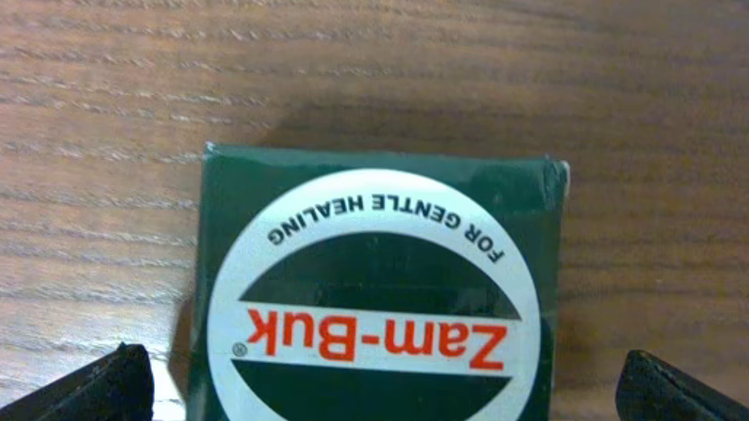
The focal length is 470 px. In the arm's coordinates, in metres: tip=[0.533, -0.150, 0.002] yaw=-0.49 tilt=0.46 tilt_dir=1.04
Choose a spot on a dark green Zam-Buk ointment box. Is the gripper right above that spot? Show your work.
Dark green Zam-Buk ointment box: pixel (376, 309)
Where the gripper would land: (382, 387)
Offset right in the image ~ -0.002 m
Offset up in the image ~ 0.018 m
Image right, in the arm's axes = (cos(yaw), sin(yaw)) = (cos(-0.49), sin(-0.49)) = (0.882, -0.471)
Image up, in the arm's axes = (-sin(yaw), cos(yaw)) = (0.471, 0.882)
Move = offset right * image right + offset up * image up = -0.002 * (0.882, -0.471) + 0.018 * (0.471, 0.882) = (0.007, 0.017) m
Target = tip + move = (0.533, -0.150) + (0.007, 0.017) = (0.540, -0.133) m
Length of the move = sqrt(0.007**2 + 0.017**2) = 0.018 m
Lined up (within 0.02 m)? 0.018 < 0.02, so yes
